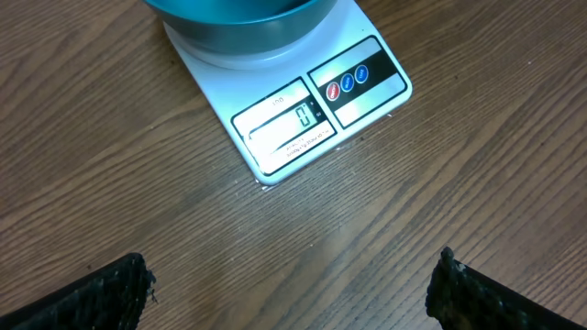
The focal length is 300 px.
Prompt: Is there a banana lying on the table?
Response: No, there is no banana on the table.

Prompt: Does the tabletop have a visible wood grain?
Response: Yes, it does.

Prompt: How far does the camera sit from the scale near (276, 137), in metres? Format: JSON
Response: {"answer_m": 0.234}

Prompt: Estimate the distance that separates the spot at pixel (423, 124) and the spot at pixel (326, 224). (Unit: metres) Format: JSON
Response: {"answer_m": 0.120}

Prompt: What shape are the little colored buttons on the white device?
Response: The buttons are round.

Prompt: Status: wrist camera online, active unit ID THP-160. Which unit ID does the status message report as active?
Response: THP-160

